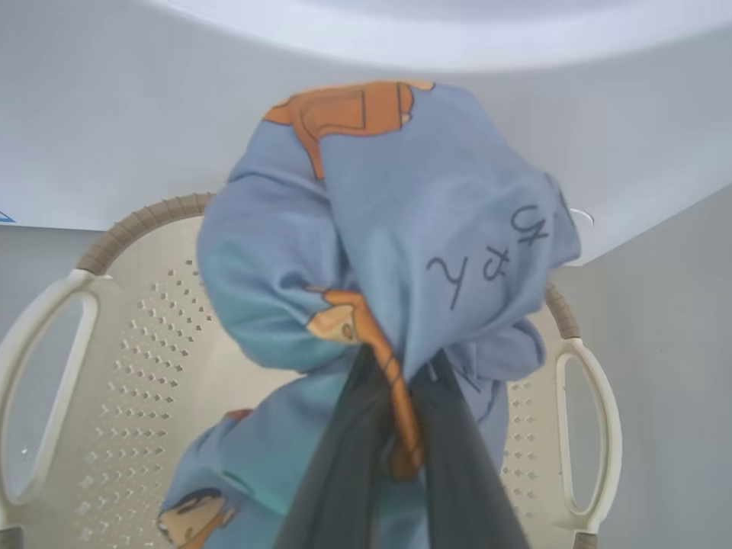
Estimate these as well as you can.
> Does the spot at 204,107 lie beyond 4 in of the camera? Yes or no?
yes
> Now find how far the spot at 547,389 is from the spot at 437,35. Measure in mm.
209 mm
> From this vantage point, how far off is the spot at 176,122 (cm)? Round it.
18 cm
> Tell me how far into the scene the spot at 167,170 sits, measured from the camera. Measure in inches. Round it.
9 in
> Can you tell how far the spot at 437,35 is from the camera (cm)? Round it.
16 cm
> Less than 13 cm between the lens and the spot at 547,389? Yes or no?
no
